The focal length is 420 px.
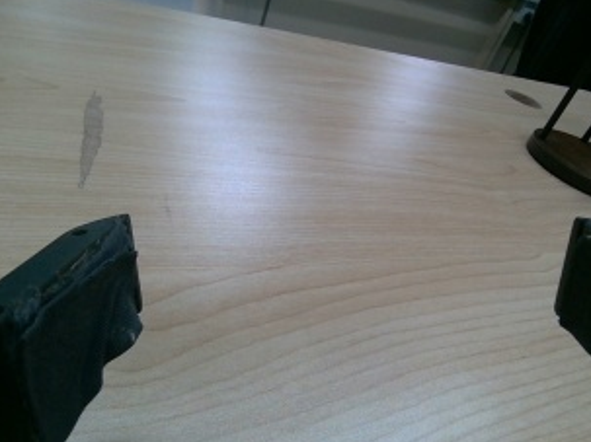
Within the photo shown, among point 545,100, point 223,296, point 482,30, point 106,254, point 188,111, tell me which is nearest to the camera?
point 106,254

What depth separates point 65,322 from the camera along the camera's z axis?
6.5 centimetres

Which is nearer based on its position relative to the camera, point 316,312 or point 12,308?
point 12,308

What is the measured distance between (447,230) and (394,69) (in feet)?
0.931

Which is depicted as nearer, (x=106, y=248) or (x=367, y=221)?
(x=106, y=248)

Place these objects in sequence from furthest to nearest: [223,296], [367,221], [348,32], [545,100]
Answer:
[348,32], [545,100], [367,221], [223,296]

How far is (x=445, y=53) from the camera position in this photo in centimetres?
180.3

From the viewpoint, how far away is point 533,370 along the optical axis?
17.1 cm

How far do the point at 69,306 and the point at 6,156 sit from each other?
158 mm

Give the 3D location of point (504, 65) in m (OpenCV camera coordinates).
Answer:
(0.887, -0.663, 1.771)

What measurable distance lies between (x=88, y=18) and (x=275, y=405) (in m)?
0.335

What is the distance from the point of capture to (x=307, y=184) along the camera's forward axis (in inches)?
9.24

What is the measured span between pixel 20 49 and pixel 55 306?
0.894 feet

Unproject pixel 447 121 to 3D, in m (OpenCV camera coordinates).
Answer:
(0.137, -0.089, 0.377)

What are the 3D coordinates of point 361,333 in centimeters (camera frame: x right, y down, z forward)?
(2.6, 4.4, 16.3)

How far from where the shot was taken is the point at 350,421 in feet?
0.439

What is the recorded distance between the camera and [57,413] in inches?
2.51

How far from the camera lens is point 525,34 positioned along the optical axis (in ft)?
5.492

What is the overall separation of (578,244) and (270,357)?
0.326ft

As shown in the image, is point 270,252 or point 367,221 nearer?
point 270,252

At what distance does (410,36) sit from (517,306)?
1729 mm

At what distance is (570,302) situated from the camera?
8.5 centimetres

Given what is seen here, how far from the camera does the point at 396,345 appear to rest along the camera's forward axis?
163 millimetres
